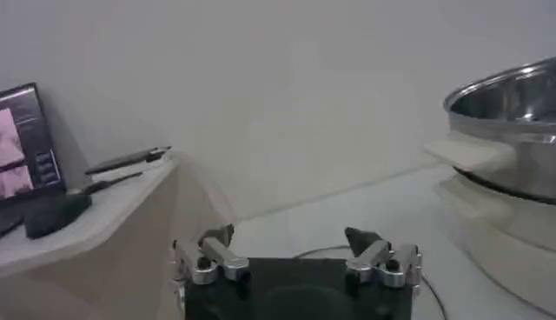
What distance separates the spot at pixel (x=106, y=37) from the camera? In millimetres, please. 591
Identify the one closer to the camera: the spot at pixel (x=241, y=87) or the spot at pixel (x=51, y=209). spot at pixel (x=51, y=209)
Identify whichever of the spot at pixel (x=462, y=127) and the spot at pixel (x=179, y=105) lies farther from the camera. spot at pixel (x=179, y=105)
What's the range from the camera to the spot at pixel (x=237, y=230)? In millimetres, please. 695
Find the distance between the spot at pixel (x=209, y=95) and the camera. In millimetres, please. 627
Say how far the spot at pixel (x=51, y=209) is from the spot at pixel (x=462, y=127). In millimetres, please. 558
